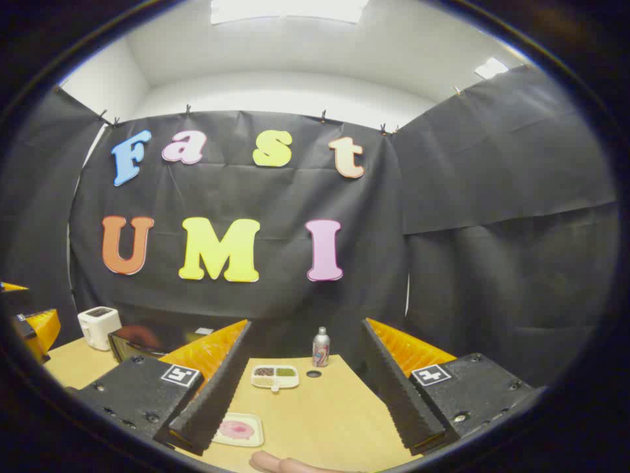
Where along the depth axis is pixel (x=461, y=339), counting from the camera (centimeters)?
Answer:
Along the camera's viewing axis, pixel (x=461, y=339) is 58.3 centimeters out.
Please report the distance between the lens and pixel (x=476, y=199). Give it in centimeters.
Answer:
Measured from the camera, pixel (x=476, y=199) is 62.7 centimeters away.
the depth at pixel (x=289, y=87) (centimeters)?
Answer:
Measured from the camera, pixel (x=289, y=87) is 118.8 centimeters away.
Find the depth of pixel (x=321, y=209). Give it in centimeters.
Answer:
Pixel (x=321, y=209) is at a depth of 96.1 centimeters.
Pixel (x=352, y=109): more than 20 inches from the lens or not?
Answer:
yes
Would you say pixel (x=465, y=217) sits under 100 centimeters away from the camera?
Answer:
yes
